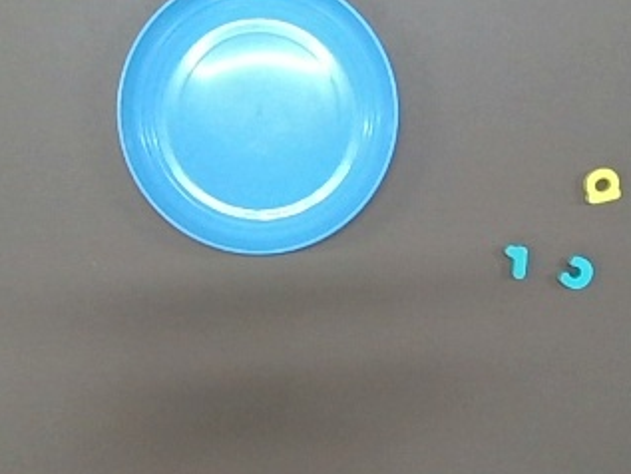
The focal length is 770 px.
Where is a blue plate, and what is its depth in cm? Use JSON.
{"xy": [255, 102], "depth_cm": 55.9}
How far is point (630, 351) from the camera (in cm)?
60.2
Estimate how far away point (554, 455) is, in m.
0.618
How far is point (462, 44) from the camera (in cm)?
55.8
